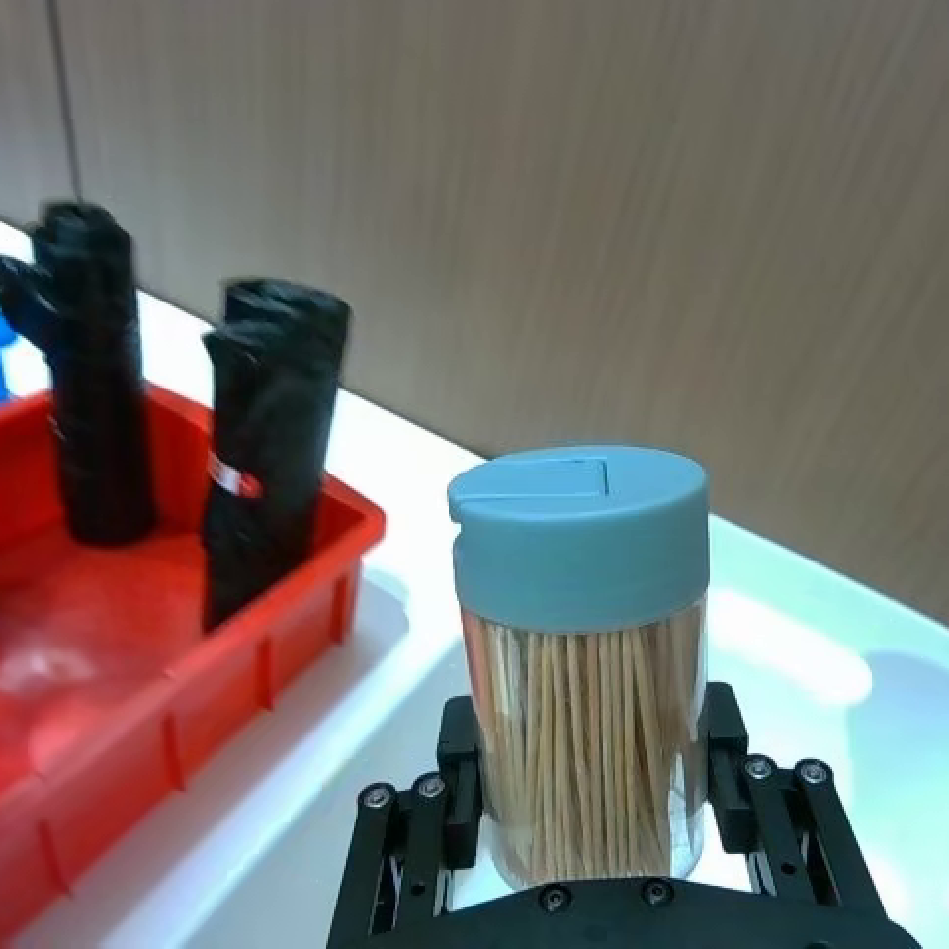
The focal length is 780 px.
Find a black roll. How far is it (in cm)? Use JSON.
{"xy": [279, 345], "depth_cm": 28.2}
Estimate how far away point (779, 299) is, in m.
0.40
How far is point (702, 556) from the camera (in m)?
0.13
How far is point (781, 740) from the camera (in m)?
0.36
